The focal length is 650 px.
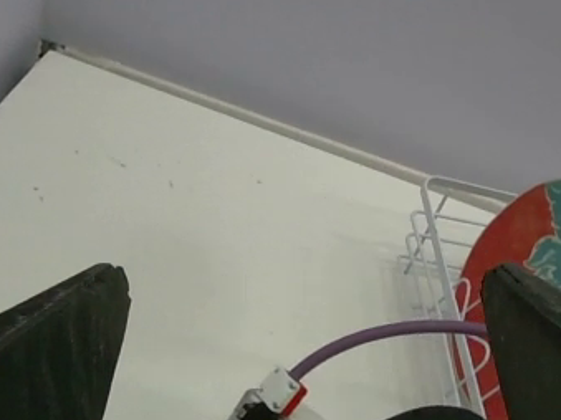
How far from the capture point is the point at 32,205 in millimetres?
562

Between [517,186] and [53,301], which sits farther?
[517,186]

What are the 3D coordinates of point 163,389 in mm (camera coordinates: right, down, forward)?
(-85, 131, 482)

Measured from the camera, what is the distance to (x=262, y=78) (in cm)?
73.2

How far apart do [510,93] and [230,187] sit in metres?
0.320

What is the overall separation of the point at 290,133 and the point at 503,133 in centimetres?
24.5

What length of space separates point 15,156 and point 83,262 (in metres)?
0.131

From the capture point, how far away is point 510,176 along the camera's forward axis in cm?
76.2

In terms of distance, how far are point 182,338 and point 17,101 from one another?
0.977ft

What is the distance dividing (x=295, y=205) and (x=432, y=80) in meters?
0.207

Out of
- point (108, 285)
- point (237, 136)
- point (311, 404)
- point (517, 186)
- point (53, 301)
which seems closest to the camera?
point (53, 301)

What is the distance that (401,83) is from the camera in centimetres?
70.5

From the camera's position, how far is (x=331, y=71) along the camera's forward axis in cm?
71.1

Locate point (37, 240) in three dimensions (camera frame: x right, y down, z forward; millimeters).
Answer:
(-196, 25, 540)

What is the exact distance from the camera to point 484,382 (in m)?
0.529

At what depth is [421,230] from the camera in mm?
691

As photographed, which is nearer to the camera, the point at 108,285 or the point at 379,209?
the point at 108,285

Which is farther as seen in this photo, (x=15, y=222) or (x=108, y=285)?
(x=15, y=222)

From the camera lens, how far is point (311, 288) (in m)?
0.591

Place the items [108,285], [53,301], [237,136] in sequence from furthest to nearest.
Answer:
[237,136] > [108,285] > [53,301]

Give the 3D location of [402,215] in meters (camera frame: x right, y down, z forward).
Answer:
(0.134, 0.006, 0.702)

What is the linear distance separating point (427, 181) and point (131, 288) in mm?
347

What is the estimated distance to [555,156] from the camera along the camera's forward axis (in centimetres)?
73.1
